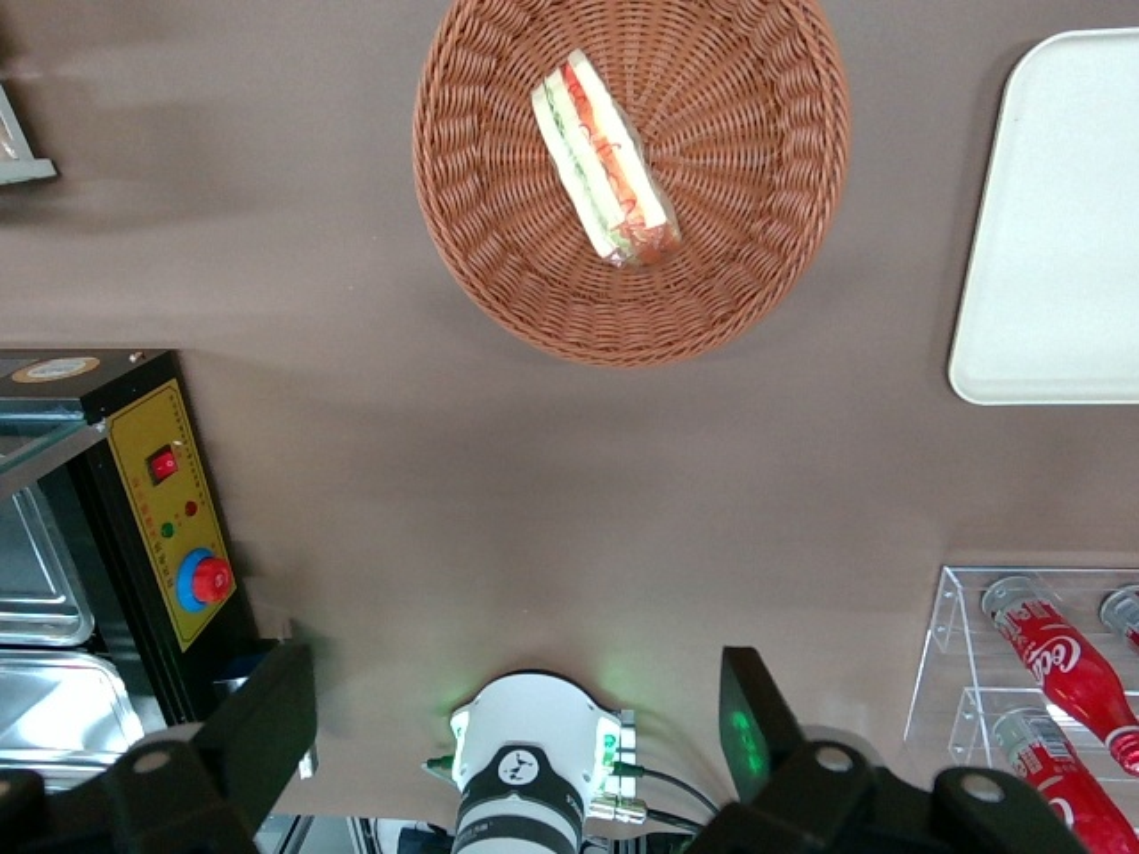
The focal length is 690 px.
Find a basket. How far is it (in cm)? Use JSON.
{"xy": [533, 301], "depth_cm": 53.9}
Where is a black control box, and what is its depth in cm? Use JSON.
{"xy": [171, 516], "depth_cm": 60.6}
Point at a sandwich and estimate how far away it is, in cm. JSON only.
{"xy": [602, 155], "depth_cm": 42.9}
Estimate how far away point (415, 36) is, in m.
0.493
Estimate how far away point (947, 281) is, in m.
0.534
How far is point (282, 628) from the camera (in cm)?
74.9
